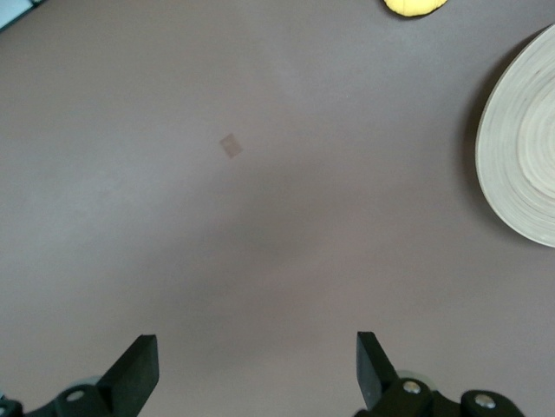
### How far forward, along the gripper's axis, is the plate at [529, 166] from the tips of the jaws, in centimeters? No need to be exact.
28 centimeters or so.

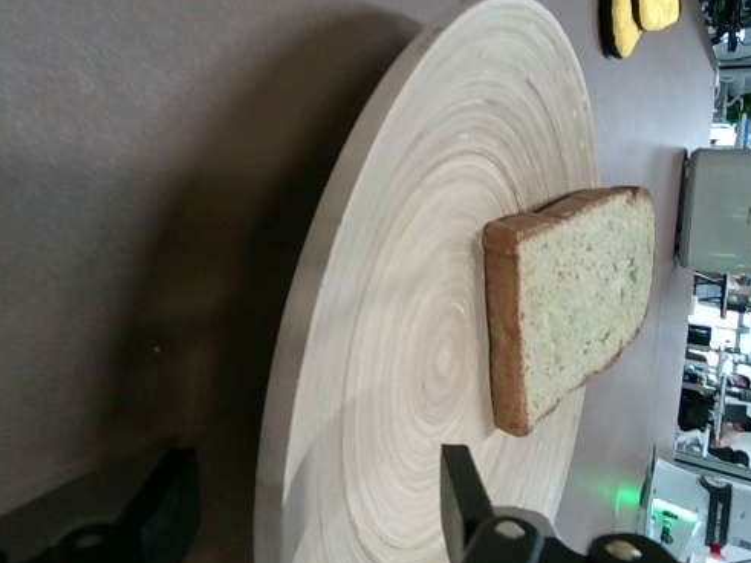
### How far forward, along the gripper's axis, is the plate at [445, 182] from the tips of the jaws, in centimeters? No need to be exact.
9 centimeters or so.

